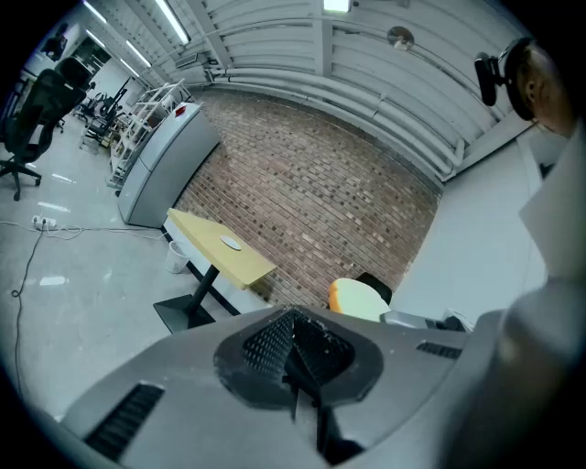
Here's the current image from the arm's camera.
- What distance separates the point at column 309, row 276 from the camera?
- 1296 millimeters
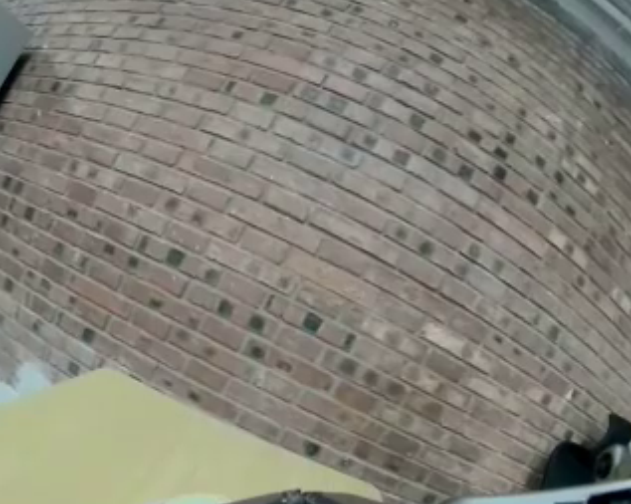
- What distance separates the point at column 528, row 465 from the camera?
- 673 millimeters
